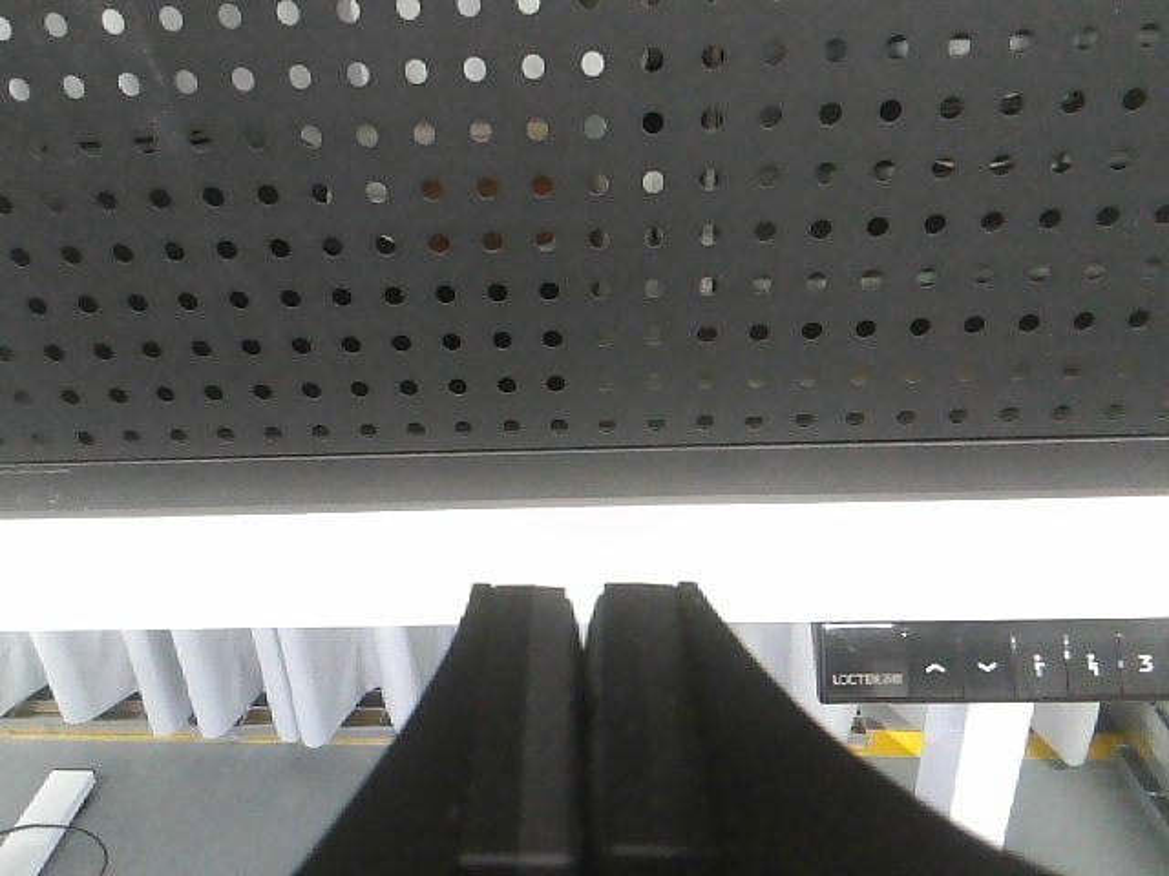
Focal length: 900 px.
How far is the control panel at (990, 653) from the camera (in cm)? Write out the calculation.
Actual span ≈ 2.7 cm
Endpoints: (990, 622), (991, 704)
Span in pixels = √((991 − 990)² + (704 − 622)²) = 82 px
Depth = focal length × actual span ÷ span in pixels = 900 × 2.7 ÷ 82 = 29.6 cm
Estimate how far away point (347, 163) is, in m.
0.256
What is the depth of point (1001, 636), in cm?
29.1
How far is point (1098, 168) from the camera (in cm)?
24.8
